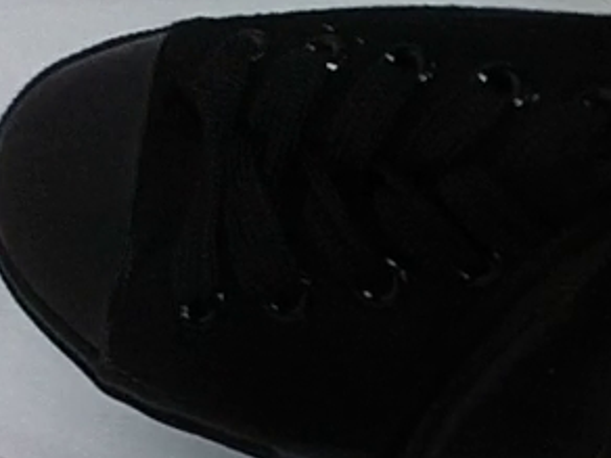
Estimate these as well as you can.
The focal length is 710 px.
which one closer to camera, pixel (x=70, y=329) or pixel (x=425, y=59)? pixel (x=425, y=59)
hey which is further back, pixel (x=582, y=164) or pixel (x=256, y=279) pixel (x=256, y=279)
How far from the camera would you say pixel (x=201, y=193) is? 121 mm
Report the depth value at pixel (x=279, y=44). 125 mm
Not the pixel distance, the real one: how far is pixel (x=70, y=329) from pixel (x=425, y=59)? 87 mm
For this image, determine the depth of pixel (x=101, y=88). 141 mm
